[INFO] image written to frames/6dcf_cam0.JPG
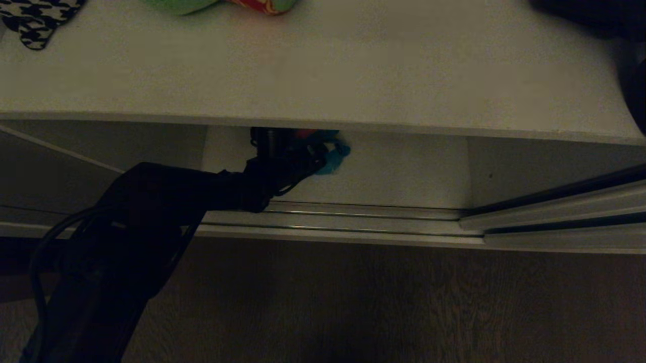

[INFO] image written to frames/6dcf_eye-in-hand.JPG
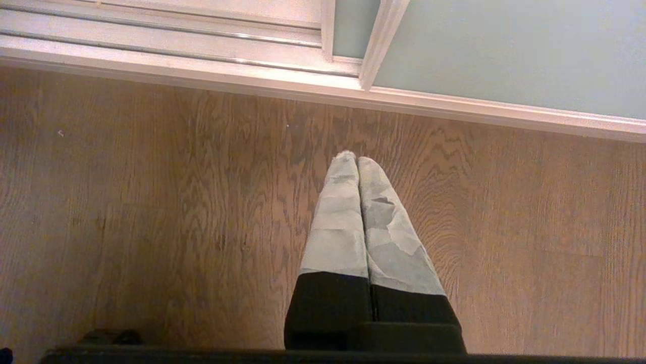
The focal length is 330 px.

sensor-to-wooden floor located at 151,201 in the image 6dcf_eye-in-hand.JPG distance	59 cm
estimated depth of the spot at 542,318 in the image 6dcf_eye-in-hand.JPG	61 cm
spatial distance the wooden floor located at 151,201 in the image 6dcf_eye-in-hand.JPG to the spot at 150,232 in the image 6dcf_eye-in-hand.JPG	6 cm
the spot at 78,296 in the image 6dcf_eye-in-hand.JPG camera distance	58 cm
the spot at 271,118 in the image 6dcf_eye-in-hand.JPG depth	59 cm
